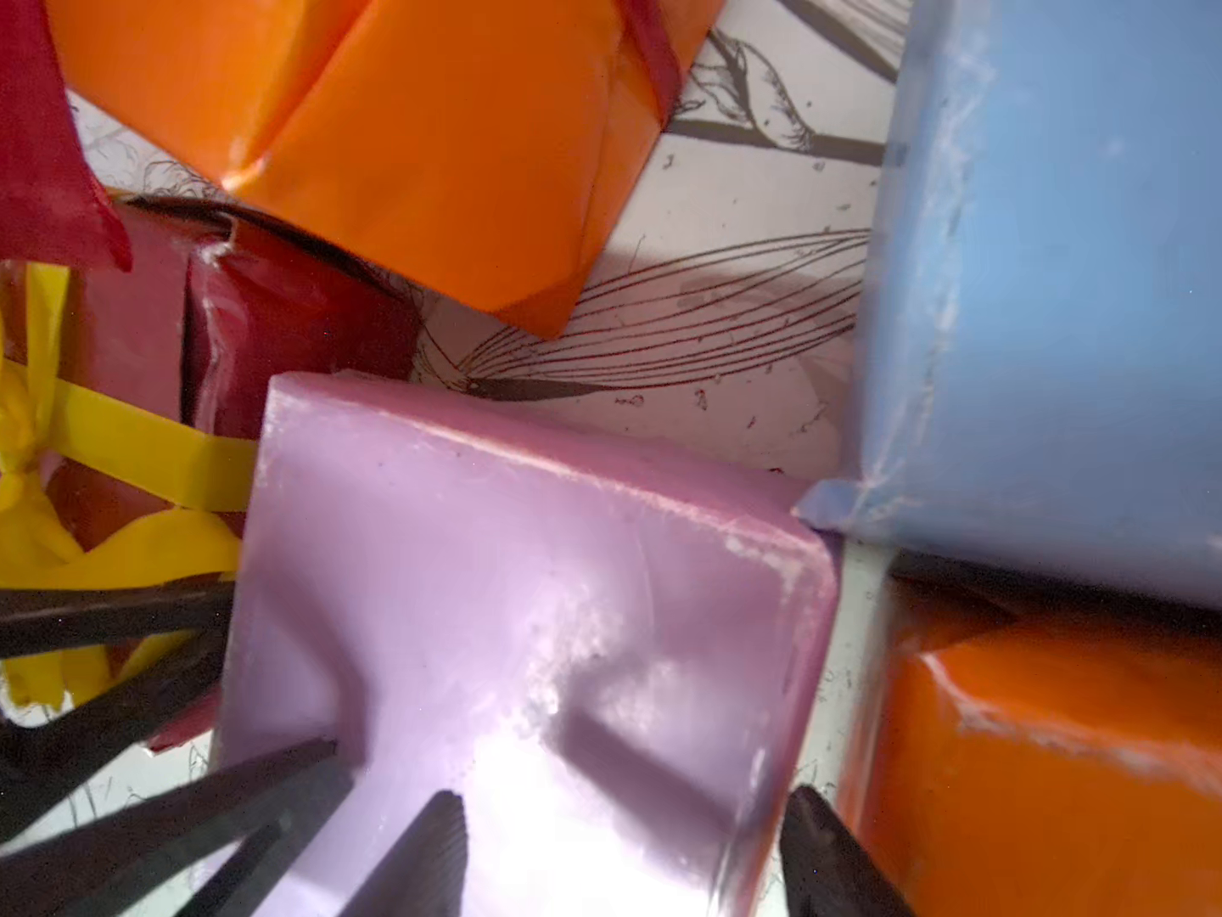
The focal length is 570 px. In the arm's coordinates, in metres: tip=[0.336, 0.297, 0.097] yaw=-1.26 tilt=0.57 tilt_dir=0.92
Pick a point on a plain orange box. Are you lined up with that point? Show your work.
Plain orange box: at (1143, 793)
Going straight down, the gripper lands at: (640, 801)
Offset right in the picture ~ 0.071 m
Offset up in the picture ~ 0.015 m
Picture right, in the arm's axes = (cos(yaw), sin(yaw)) = (cos(-1.26), sin(-1.26)) = (0.306, -0.952)
Picture up, in the arm's axes = (-sin(yaw), cos(yaw)) = (0.952, 0.306)
Move = offset right * picture right + offset up * picture up = 0.071 * (0.306, -0.952) + 0.015 * (0.952, 0.306) = (0.036, -0.063) m
New position = tip + move = (0.336, 0.297) + (0.036, -0.063) = (0.372, 0.234) m
Distance to move = sqrt(0.036**2 + (-0.063)**2) = 0.073 m
Lined up (within 0.02 m)? 0.073 >= 0.02, so no
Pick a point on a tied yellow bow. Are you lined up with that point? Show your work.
Tied yellow bow: at (10, 476)
Going straight down, the gripper lands at: (640, 801)
Offset right in the picture ~ -0.179 m
Offset up in the picture ~ 0.054 m
Picture right, in the arm's axes = (cos(yaw), sin(yaw)) = (cos(-1.26), sin(-1.26)) = (0.306, -0.952)
Picture up, in the arm's axes = (-sin(yaw), cos(yaw)) = (0.952, 0.306)
Move = offset right * picture right + offset up * picture up = -0.179 * (0.306, -0.952) + 0.054 * (0.952, 0.306) = (-0.003, 0.187) m
New position = tip + move = (0.336, 0.297) + (-0.003, 0.187) = (0.333, 0.484) m
Distance to move = sqrt((-0.003)**2 + 0.187**2) = 0.187 m
Lined up (within 0.02 m)? 0.187 >= 0.02, so no
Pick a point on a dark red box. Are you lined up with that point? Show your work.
Dark red box: at (120, 354)
Going straight down, the gripper lands at: (640, 801)
Offset right in the picture ~ -0.149 m
Offset up in the picture ~ 0.086 m
Picture right, in the arm's axes = (cos(yaw), sin(yaw)) = (cos(-1.26), sin(-1.26)) = (0.306, -0.952)
Picture up, in the arm's axes = (-sin(yaw), cos(yaw)) = (0.952, 0.306)
Move = offset right * picture right + offset up * picture up = -0.149 * (0.306, -0.952) + 0.086 * (0.952, 0.306) = (0.036, 0.168) m
New position = tip + move = (0.336, 0.297) + (0.036, 0.168) = (0.372, 0.465) m
Distance to move = sqrt(0.036**2 + 0.168**2) = 0.172 m
Lined up (within 0.02 m)? 0.172 >= 0.02, so no
